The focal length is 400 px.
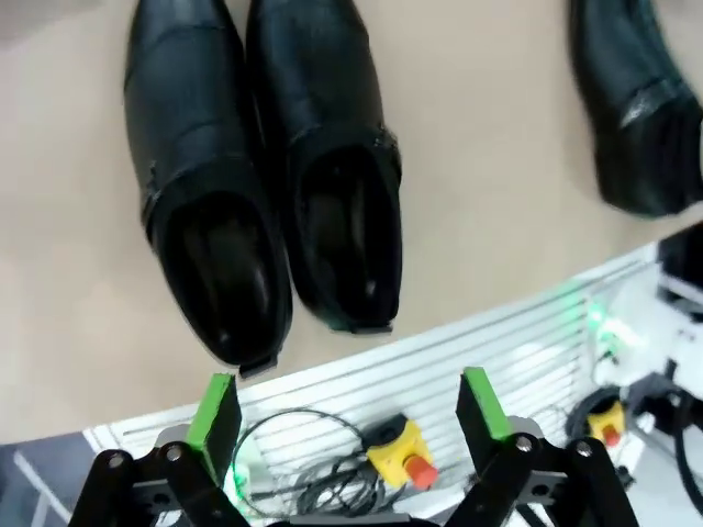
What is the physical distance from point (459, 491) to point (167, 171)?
0.680 meters

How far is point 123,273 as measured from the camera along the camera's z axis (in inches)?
10.59

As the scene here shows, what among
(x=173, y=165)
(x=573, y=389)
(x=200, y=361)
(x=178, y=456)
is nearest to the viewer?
(x=178, y=456)

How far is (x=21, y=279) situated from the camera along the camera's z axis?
24.1 cm

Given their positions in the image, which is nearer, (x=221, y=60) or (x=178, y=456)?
(x=178, y=456)

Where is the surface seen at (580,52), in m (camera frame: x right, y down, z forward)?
(0.229, -0.217, 0.308)

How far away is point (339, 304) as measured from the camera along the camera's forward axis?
0.223 meters

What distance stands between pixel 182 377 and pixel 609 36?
0.508 meters

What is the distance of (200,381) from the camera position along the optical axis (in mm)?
313

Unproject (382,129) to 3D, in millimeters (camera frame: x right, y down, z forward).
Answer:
(18, -79, 215)

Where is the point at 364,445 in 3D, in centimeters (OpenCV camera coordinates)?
(1.9, 25.6, 54.3)

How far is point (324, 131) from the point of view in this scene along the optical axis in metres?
0.189

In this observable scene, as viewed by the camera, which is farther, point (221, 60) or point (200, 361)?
point (200, 361)

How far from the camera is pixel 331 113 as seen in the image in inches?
7.80

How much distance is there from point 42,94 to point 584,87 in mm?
484

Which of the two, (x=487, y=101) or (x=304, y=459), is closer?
(x=487, y=101)

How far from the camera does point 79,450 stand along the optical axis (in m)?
1.229

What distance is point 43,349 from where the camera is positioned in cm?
26.2

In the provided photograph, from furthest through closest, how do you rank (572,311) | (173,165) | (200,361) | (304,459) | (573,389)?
(573,389), (572,311), (304,459), (200,361), (173,165)

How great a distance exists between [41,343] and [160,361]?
11.2 centimetres

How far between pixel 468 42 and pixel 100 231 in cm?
33.2

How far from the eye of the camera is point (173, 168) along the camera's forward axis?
18.0 cm

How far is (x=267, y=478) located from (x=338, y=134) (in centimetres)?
52.5
